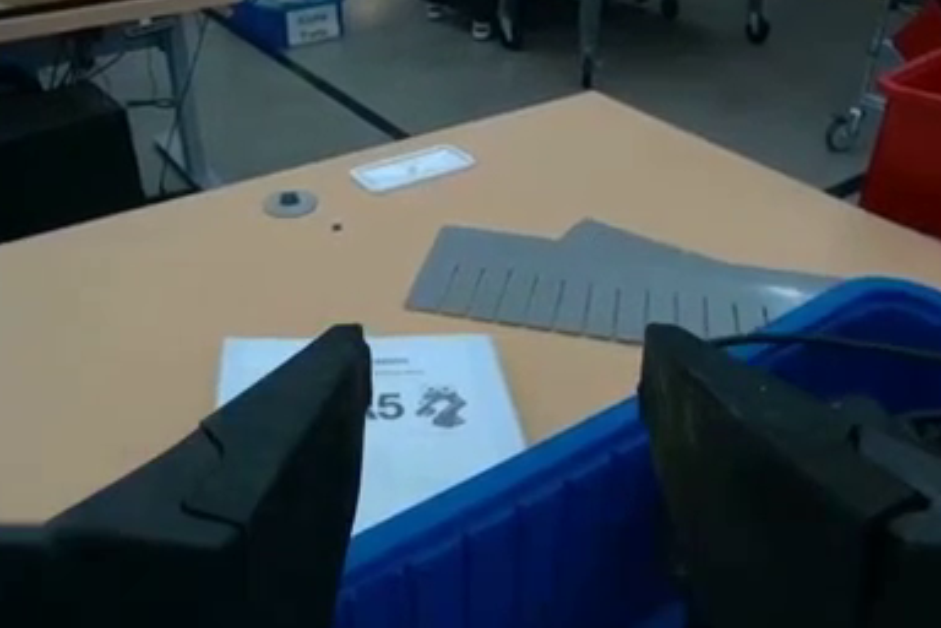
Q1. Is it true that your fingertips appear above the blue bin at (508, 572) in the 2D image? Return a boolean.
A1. true

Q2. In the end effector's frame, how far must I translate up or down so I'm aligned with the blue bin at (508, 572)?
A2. 10.0 inches down

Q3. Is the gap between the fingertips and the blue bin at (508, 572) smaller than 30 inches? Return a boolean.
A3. true

